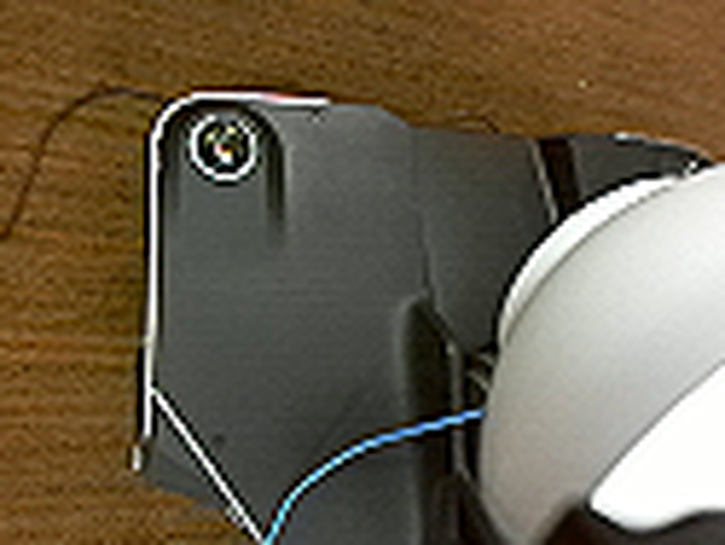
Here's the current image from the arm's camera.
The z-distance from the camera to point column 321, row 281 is 44 cm.
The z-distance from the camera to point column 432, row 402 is 42 cm.
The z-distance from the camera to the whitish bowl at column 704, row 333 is 13 cm.
